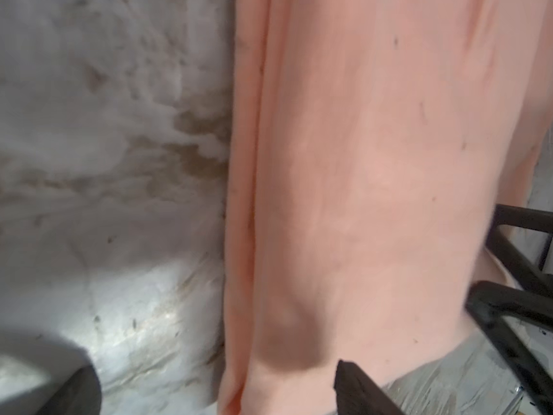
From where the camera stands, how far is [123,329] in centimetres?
9.3

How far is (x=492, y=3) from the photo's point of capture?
117 millimetres

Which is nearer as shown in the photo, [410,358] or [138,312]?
[138,312]

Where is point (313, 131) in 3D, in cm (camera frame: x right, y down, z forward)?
(0.9, -1.8, 8.5)

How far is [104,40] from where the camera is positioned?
7.1 centimetres

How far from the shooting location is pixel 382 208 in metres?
0.107

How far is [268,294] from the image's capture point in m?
0.097

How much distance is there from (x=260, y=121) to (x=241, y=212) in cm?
2.7

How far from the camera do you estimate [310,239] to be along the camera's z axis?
3.73 inches

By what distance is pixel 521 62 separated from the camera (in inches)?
5.61

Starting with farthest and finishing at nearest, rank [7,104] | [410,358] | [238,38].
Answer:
1. [410,358]
2. [238,38]
3. [7,104]

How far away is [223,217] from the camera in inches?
4.28

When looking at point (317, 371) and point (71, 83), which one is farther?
point (317, 371)

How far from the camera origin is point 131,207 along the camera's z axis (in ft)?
0.279

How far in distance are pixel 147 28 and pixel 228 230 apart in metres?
0.058

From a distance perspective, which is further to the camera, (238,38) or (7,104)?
(238,38)

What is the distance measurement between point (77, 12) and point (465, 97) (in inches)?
4.63

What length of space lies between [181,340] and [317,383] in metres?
0.047

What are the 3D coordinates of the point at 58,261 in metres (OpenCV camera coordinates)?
(-0.056, 0.013, 0.075)

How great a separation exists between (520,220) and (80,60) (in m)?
0.229

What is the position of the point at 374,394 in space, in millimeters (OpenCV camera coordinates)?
(22, 41, 84)

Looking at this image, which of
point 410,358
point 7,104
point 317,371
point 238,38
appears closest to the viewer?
point 7,104

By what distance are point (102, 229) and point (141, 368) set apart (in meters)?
0.048
